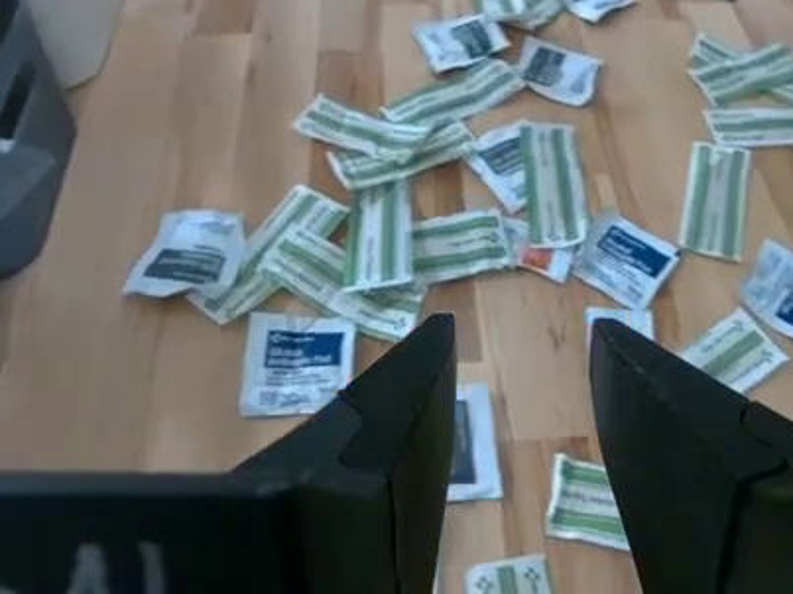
Is the gripper to the right or left of the green-and-white strip packet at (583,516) in the image? -> Left.
Which vertical image direction gets the gripper lined up with the green-and-white strip packet? -> Down.
